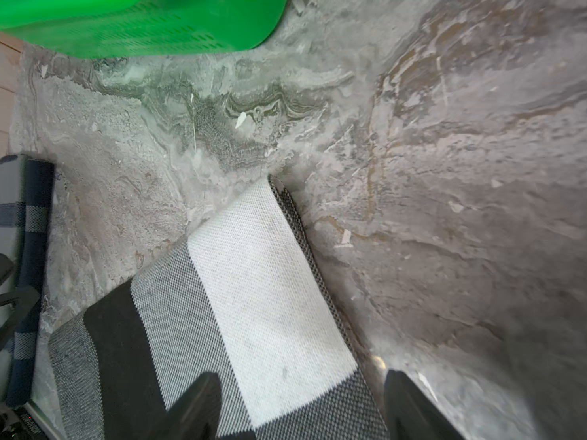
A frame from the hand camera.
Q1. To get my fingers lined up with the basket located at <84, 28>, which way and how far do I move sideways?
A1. Maybe 7.1 in to the left.

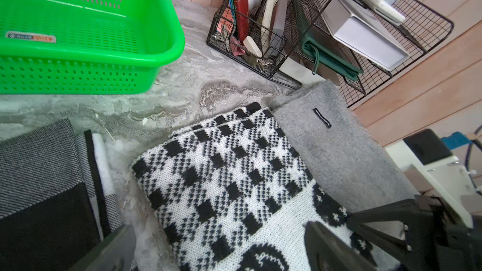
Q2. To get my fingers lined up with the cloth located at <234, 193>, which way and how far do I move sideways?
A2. Maybe 0.6 in to the right.

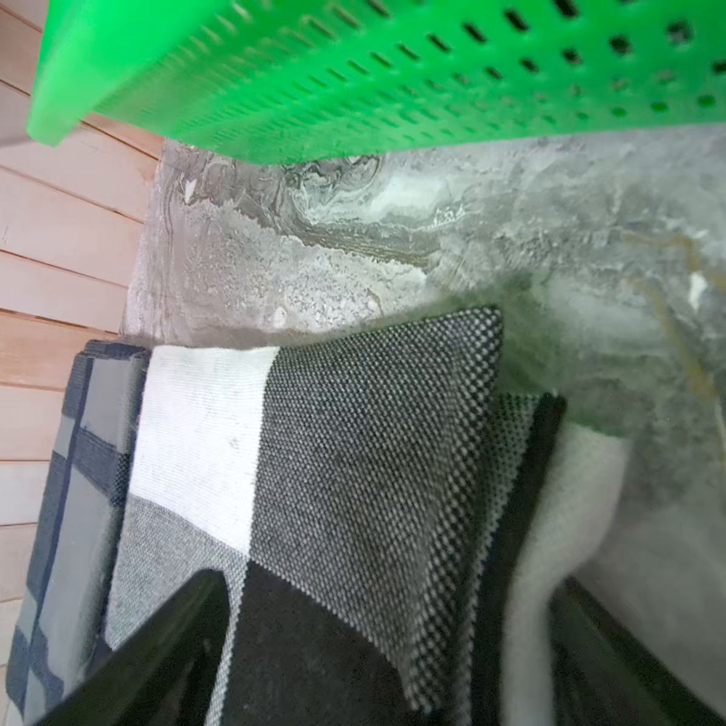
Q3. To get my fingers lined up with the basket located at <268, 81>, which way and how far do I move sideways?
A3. Maybe 1.4 in to the left.

